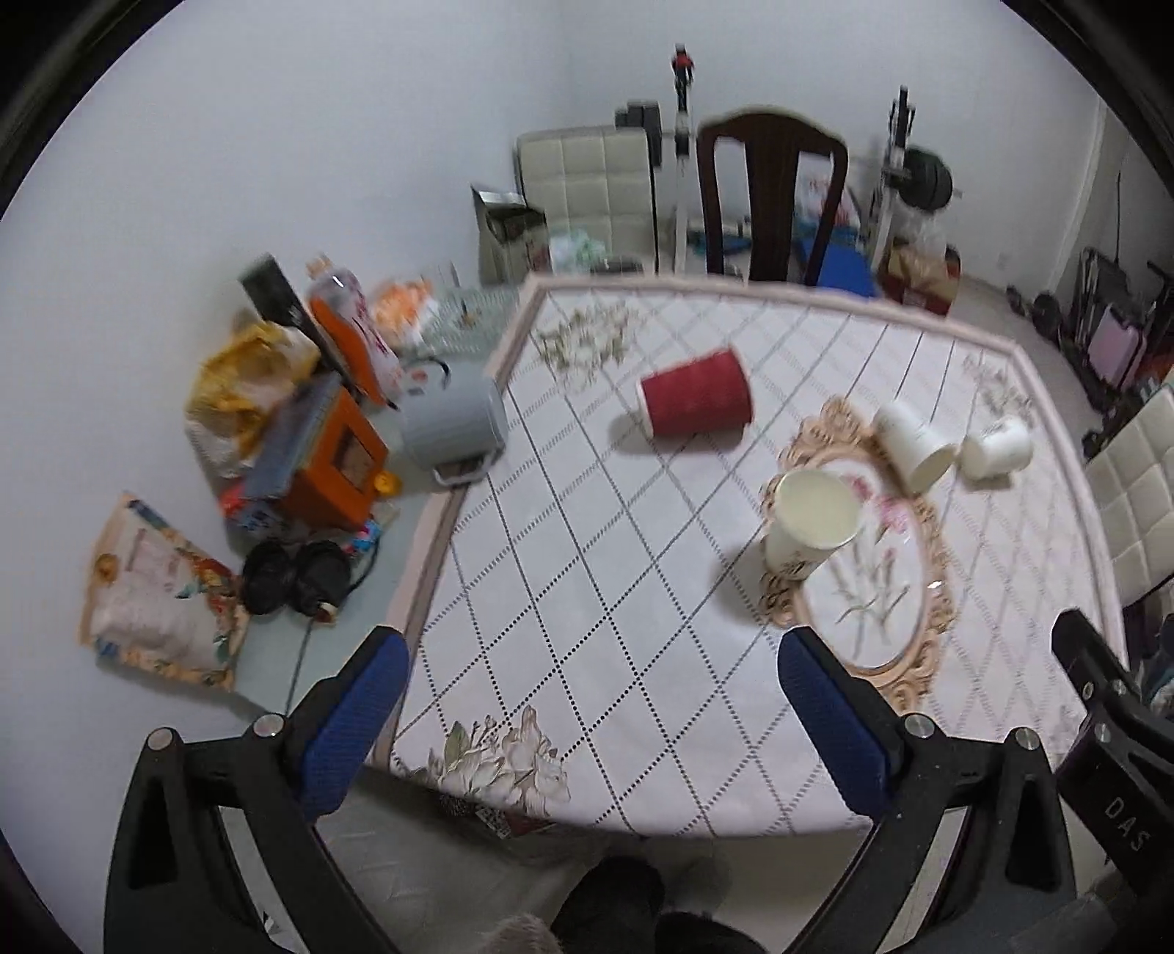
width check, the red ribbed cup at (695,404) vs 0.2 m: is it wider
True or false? False.
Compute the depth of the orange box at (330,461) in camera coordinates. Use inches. Approximately 15.8 in.
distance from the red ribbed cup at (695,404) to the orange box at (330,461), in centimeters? Approximately 37.0 cm.
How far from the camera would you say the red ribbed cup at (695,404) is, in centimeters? Approximately 42.3 cm.
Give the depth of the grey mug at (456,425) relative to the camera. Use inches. Approximately 17.1 in.
